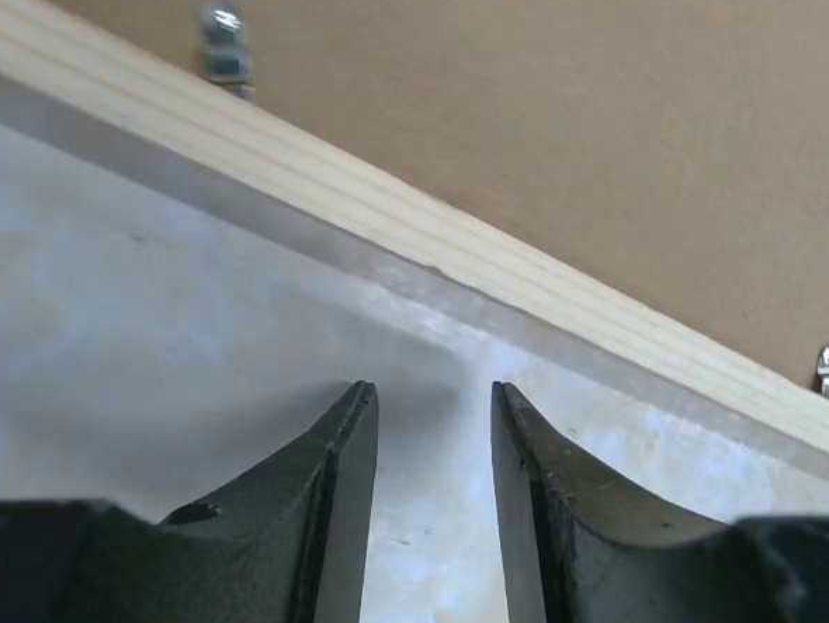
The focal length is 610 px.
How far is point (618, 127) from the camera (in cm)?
16.2
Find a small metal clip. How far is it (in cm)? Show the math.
Location: (828, 383)
Endpoints: (828, 345), (828, 398)
Size in the image = 398 − 345 = 53 px
True size ≈ 1.8 cm
Depth = focal length × true size / size in the image = 610 × 1.8 / 53 = 20.7 cm
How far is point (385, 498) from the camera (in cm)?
16.1
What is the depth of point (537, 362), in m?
0.17
